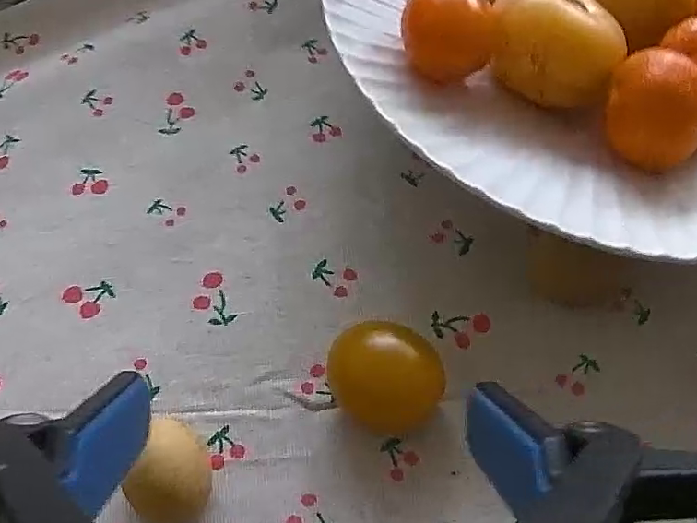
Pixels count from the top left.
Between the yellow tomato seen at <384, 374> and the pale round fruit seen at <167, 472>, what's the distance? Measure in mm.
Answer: My estimate is 60mm.
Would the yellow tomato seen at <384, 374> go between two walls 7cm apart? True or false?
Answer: true
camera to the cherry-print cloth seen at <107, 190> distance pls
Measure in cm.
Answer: Somewhere near 23.2cm.
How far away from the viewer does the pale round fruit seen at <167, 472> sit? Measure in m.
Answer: Looks like 0.162m.
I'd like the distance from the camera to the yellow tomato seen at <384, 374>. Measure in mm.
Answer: Looks like 170mm.
